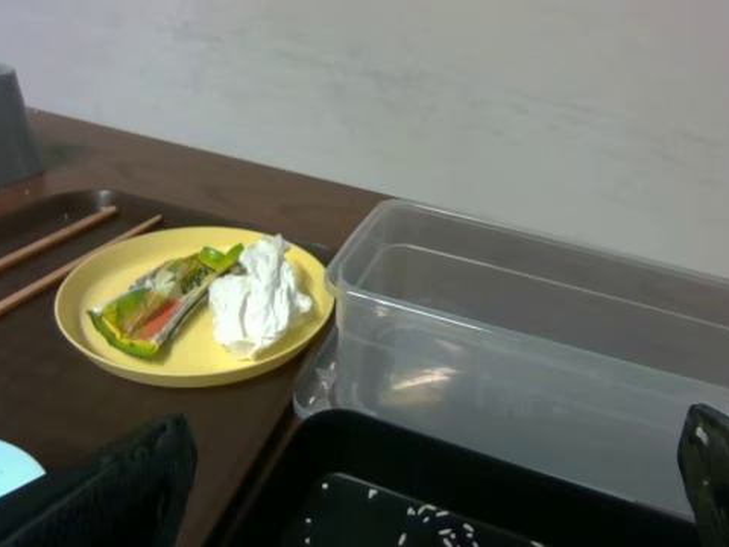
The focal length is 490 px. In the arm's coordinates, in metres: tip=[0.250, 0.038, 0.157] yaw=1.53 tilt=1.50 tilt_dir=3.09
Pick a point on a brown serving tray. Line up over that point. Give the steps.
Brown serving tray: at (31, 395)
Going straight down, the gripper lands: below the picture
Error right in the picture ≈ -0.205 m
Error up in the picture ≈ 0.141 m
Picture right, in the arm's axes = (cos(yaw), sin(yaw)) = (cos(1.53), sin(1.53)) = (0.041, 0.999)
Picture up, in the arm's axes = (-sin(yaw), cos(yaw)) = (-0.999, 0.041)
Move = error right × picture right + error up × picture up = -0.205 × (0.041, 0.999) + 0.141 × (-0.999, 0.041) = (-0.149, -0.199) m
Target = tip + move = (0.250, 0.038) + (-0.149, -0.199) = (0.101, -0.161) m
Distance to move = √((-0.149)² + (-0.199)²) = 0.249 m
Lined up before moving (within 0.02 m)? 0.249 ≥ 0.02, so no
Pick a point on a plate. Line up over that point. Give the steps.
Plate: at (196, 363)
Going straight down, the gripper lands: below the picture
Error right in the picture ≈ -0.129 m
Error up in the picture ≈ 0.183 m
Picture right, in the arm's axes = (cos(yaw), sin(yaw)) = (cos(1.53), sin(1.53)) = (0.041, 0.999)
Picture up, in the arm's axes = (-sin(yaw), cos(yaw)) = (-0.999, 0.041)
Move = error right × picture right + error up × picture up = -0.129 × (0.041, 0.999) + 0.183 × (-0.999, 0.041) = (-0.188, -0.121) m
Target = tip + move = (0.250, 0.038) + (-0.188, -0.121) = (0.062, -0.083) m
Distance to move = √((-0.188)² + (-0.121)²) = 0.224 m
Lined up before moving (within 0.02 m)? 0.224 ≥ 0.02, so no
